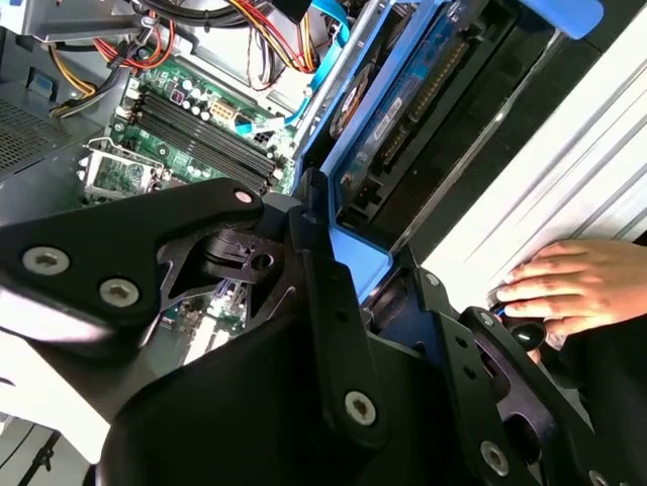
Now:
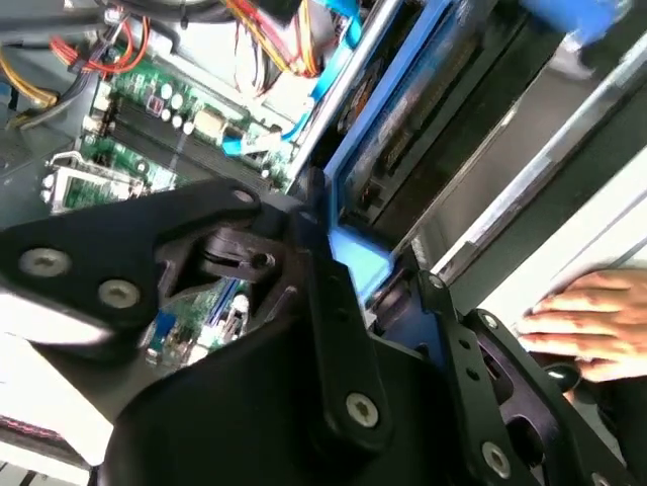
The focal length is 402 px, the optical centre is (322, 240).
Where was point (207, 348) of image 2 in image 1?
[216, 319]
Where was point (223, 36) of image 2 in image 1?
[238, 38]
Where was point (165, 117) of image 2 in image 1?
[185, 107]
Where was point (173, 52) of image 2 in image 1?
[192, 52]
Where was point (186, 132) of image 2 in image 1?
[203, 119]
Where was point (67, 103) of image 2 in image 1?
[101, 96]
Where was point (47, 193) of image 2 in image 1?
[81, 173]
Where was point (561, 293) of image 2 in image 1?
[529, 262]
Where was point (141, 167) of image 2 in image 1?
[162, 151]
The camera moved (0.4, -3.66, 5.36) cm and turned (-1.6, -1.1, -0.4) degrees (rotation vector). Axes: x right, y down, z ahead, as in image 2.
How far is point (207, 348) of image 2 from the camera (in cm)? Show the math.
Same point in image 1: (216, 319)
Lens distortion: small
Without the rotation = (216, 319) rotated by (1.6, 1.1, 0.4) degrees = (224, 306)
Disparity in y = 306 - 348 = -42 px
Pixels from centre = 306 - 240 = 66 px
Depth = (focal length * move down - pixels from centre * move ahead) / disparity = (402 * (-3.66) - 66 * 5.36) / (-42) = (-1471.32 - 353.76) / (-42) = -1825.08 / (-42) = 43.5 cm
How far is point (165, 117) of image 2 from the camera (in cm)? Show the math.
Same point in image 1: (185, 107)
Lens distortion: small
Without the rotation = (185, 107) rotated by (1.6, 1.1, 0.4) degrees = (193, 94)
Disparity in x = 193 - 165 = 28 px
Pixels from centre = 193 - 322 = -129 px
Depth = (focal length * move right - pixels from centre * move ahead) / disparity = (402 * 0.4 - (-129) * 5.36) / 28 = (160.8 - (-691.44)) / 28 = 852.24 / 28 = 30.4 cm
